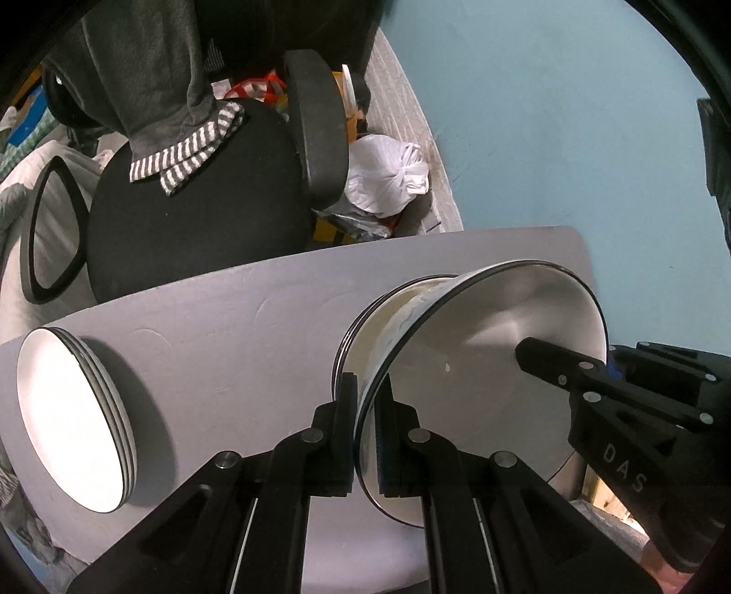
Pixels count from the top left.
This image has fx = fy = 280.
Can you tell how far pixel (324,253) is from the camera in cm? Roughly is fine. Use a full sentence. From where the picture was taken, pixel (324,253) is about 20 cm away.
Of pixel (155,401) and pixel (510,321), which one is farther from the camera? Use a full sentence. Measured from the camera, the farther of pixel (510,321) and pixel (155,401) is pixel (155,401).
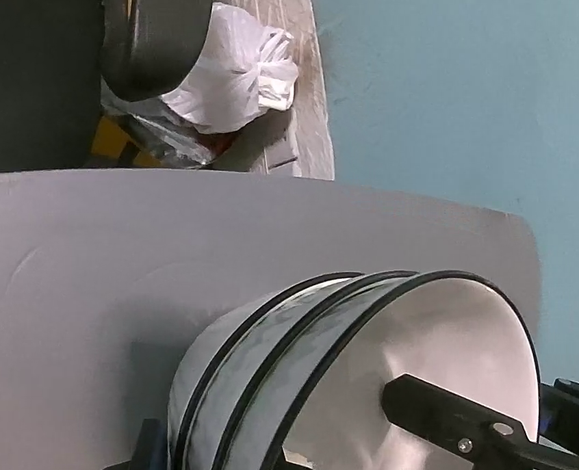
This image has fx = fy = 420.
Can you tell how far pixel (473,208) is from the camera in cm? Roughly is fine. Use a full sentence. From where the picture was taken, pixel (473,208) is about 26 cm away.
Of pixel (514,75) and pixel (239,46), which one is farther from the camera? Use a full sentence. Measured from the camera, the farther of pixel (239,46) and pixel (514,75) is pixel (239,46).
